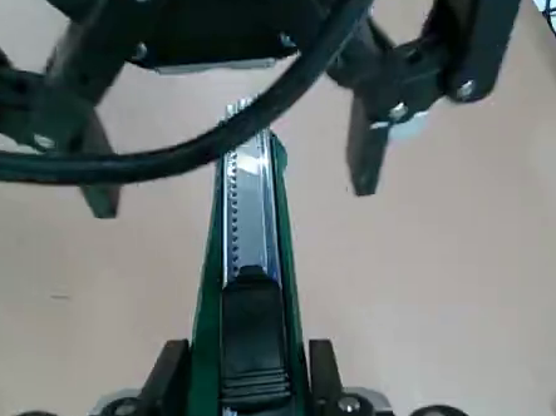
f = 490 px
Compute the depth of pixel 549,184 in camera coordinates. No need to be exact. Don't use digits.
Fifty-eight centimetres

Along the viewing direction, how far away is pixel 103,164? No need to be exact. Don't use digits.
Eleven centimetres

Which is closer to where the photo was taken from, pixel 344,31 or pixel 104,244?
Pixel 344,31

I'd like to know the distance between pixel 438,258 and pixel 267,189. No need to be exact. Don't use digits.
Forty-two centimetres

